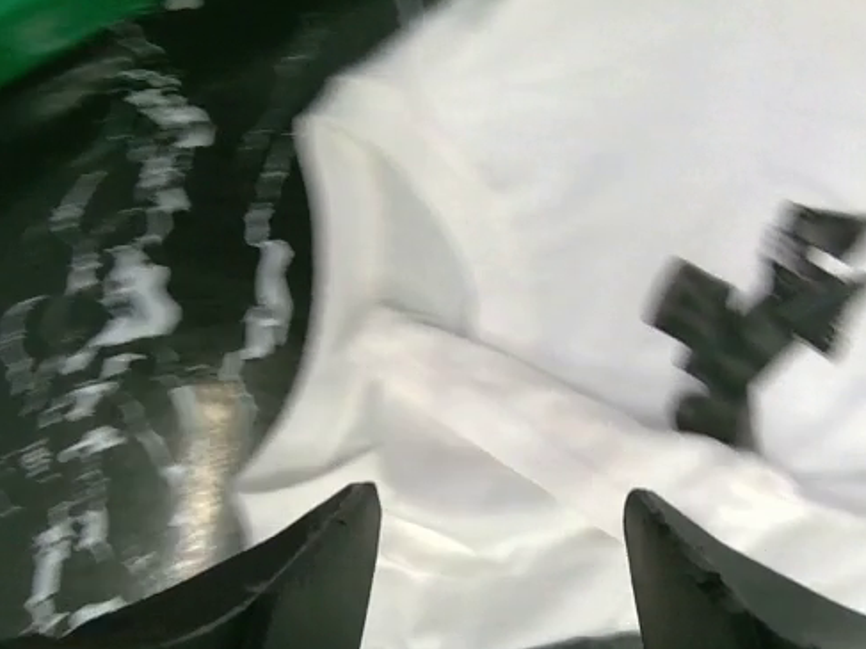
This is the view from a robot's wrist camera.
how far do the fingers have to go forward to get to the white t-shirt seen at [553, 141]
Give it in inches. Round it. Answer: roughly 9 in
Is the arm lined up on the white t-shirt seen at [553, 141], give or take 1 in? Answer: no
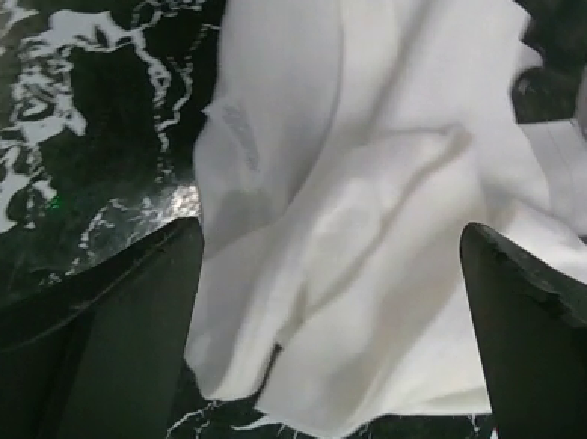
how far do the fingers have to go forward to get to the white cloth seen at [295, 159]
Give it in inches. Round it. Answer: roughly 2 in
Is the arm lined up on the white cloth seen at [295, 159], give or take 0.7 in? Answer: no
